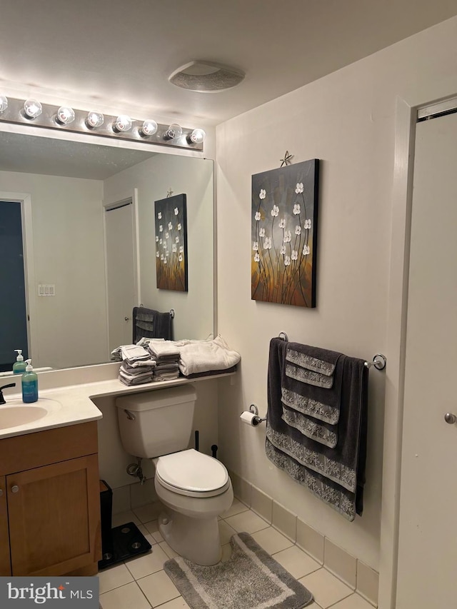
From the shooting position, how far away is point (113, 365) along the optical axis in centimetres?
256

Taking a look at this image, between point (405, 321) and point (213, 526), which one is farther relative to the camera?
point (213, 526)

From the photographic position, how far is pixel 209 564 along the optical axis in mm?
2225

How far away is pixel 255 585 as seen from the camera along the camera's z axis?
2.08 meters

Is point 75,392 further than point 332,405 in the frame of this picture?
Yes

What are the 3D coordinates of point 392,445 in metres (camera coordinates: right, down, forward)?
(0.64, 0.55, 1.79)

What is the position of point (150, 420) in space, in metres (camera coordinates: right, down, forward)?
(-0.42, 0.63, 2.48)

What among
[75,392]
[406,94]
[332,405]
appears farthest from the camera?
[75,392]

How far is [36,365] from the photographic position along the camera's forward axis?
2363 millimetres

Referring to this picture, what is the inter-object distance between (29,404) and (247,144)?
1.75 m

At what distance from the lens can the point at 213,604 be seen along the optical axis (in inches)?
77.8

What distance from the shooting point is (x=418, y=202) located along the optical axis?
165 cm

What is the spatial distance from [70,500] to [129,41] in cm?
187

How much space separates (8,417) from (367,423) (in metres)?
1.59

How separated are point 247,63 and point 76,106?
100 cm

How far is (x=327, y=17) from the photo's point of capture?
4.93 feet

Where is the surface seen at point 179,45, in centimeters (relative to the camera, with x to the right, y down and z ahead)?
(-18, -96, 169)

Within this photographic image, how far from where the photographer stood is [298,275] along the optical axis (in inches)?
86.3

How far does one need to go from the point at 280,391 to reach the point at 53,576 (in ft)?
4.25

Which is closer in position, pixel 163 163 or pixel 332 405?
pixel 332 405

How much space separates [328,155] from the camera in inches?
79.7

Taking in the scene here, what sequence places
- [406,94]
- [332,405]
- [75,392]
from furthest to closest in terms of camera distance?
[75,392] > [332,405] > [406,94]

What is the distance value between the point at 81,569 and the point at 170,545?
469mm
